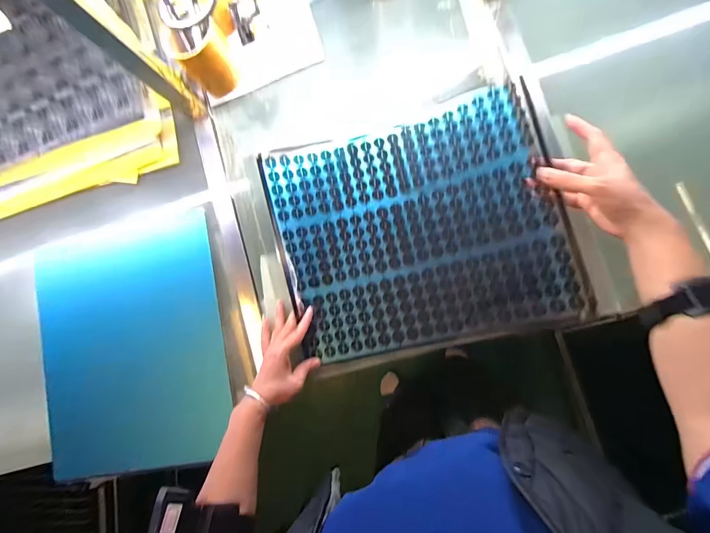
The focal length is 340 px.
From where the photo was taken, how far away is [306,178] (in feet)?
1.760

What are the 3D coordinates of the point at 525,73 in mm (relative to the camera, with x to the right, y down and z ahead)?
(262, -295, 527)

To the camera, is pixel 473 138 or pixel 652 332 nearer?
pixel 652 332

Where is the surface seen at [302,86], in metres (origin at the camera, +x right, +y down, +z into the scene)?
(-0.091, -0.311, 0.594)

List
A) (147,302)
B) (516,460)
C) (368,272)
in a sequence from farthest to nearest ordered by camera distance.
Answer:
(147,302) > (368,272) > (516,460)

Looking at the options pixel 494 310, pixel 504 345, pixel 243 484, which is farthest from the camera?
pixel 504 345

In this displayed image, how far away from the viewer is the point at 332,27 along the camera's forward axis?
57.7 cm

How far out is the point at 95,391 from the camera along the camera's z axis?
885 millimetres

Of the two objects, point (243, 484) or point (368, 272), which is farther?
point (368, 272)

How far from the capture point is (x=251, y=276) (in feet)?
1.864

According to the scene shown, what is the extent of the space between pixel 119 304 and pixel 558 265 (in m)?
0.991

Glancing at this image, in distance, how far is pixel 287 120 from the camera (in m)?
0.594

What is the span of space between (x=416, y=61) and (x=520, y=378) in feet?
3.522

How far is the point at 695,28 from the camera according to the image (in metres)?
0.505

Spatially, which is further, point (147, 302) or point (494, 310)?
point (147, 302)

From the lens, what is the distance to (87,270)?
0.778 m

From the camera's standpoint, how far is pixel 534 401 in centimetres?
116.7

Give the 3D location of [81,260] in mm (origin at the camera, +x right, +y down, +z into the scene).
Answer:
(-599, -13, 753)

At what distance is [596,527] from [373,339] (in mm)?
349

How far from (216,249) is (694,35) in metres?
0.797

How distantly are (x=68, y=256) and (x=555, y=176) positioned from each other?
2.943 feet

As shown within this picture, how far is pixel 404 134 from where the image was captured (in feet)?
1.748

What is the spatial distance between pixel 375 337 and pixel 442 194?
0.237 m
